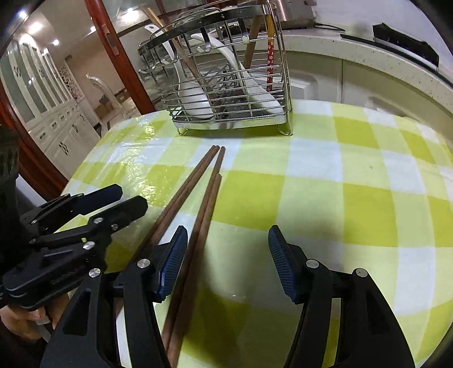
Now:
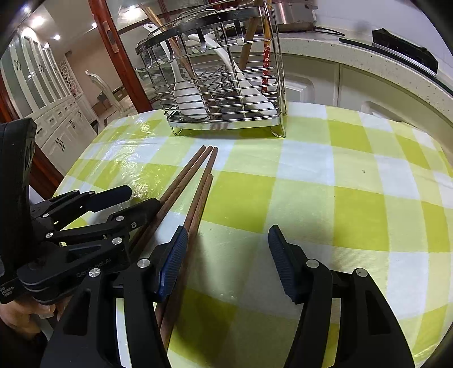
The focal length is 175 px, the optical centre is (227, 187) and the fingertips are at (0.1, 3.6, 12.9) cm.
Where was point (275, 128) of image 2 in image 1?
[282, 126]
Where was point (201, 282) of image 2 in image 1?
[211, 282]
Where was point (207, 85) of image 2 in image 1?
[213, 85]
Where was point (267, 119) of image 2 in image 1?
[274, 117]
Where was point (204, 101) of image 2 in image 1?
[210, 100]
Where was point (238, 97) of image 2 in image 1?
[244, 96]
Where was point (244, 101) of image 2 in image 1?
[250, 100]
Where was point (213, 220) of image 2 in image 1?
[224, 220]
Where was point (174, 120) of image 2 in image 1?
[180, 120]
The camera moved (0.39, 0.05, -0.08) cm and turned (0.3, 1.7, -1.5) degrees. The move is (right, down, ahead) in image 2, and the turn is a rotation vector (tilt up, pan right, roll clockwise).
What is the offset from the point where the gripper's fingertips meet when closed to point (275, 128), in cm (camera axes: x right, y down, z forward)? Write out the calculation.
Same point in image 1: (282, 126)
Lens distortion: small
Corrected for the turn = (282, 126) rotated by (-0.3, -1.7, 1.5) degrees = (278, 129)
Parallax in x = 278 − 275 = 3 px, too small to triangulate
Depth ≈ 18.6 cm
Right of the camera ≈ 5.5 cm
Down from the camera ≈ -6.6 cm
Offset = (right, down, depth) − fingertips = (5.5, -6.6, 18.6) − (0.1, 3.6, 12.9) = (5.4, -10.2, 5.7) cm
If I closed now, would that point be between the fingertips? no
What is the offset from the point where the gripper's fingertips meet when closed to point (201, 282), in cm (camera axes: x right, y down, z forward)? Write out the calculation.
Same point in image 1: (211, 282)
Lens distortion: too large to triangulate
Depth ≈ 11.5 cm
Right of the camera ≈ -1.9 cm
Down from the camera ≈ 7.1 cm
Offset = (right, down, depth) − fingertips = (-1.9, 7.1, 11.5) − (0.1, 3.6, 12.9) = (-2.0, 3.5, -1.4) cm
If I closed now, would that point be between the fingertips? no
